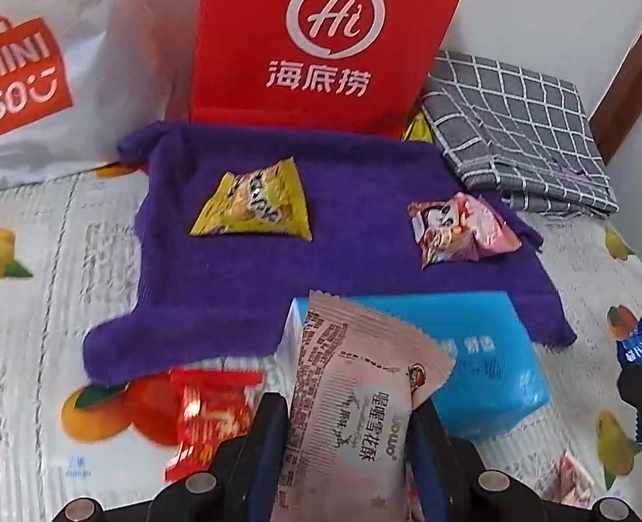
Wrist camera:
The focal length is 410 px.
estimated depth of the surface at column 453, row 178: 42 centimetres.
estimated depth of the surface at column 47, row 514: 16 centimetres.
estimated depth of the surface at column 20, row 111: 25 centimetres.
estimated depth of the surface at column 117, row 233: 30 centimetres.
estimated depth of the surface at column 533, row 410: 22 centimetres.
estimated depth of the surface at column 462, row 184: 41 centimetres.
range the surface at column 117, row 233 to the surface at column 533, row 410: 33 centimetres.
